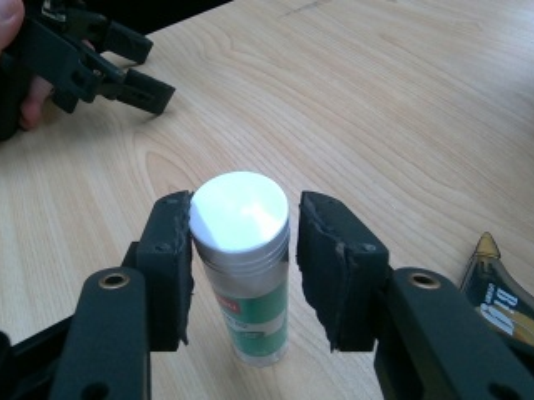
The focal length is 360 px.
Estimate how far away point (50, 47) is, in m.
0.223
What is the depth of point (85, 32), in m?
0.294
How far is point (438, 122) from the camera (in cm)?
23.1
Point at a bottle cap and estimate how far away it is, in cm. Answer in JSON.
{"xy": [239, 210], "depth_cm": 9.0}
